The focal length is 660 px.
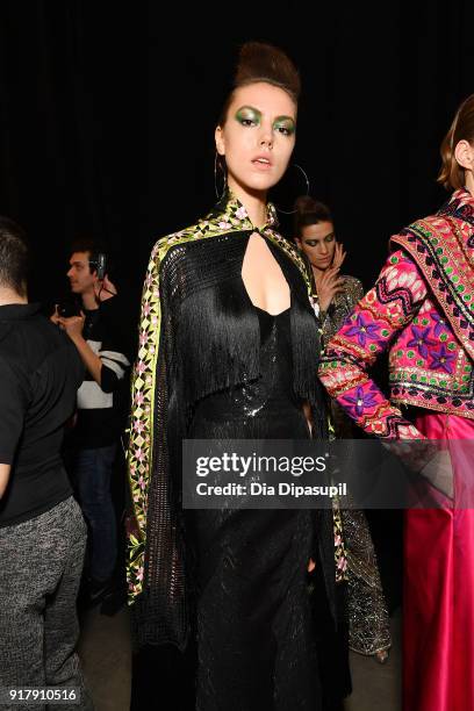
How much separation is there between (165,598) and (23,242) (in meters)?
0.86

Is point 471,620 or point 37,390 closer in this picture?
point 471,620

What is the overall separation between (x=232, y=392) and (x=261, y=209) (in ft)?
1.41

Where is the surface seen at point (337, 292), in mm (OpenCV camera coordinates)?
(349, -220, 2309)

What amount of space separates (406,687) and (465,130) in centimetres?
113

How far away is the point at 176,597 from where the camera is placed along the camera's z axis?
54.2 inches

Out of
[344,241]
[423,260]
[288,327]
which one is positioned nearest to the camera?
[423,260]

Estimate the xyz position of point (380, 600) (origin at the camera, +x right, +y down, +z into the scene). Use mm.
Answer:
(491, 837, 2273)

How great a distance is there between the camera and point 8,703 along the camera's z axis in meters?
1.50

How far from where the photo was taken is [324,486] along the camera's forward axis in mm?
1485

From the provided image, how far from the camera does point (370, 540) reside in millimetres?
2262

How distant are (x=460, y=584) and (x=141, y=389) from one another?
2.37 feet

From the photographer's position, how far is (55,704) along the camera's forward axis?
163 centimetres

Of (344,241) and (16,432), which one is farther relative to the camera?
(344,241)

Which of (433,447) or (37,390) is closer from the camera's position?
(433,447)

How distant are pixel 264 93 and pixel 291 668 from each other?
1213 mm

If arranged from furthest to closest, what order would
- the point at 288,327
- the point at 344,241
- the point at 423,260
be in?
1. the point at 344,241
2. the point at 288,327
3. the point at 423,260

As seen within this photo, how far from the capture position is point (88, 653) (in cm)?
240

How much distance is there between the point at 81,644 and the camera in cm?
247

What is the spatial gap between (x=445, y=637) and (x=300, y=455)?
44 centimetres

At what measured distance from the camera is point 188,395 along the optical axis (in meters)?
1.37

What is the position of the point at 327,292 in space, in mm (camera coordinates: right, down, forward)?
(311, -219, 2295)

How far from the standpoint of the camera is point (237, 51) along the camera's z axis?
1.46m
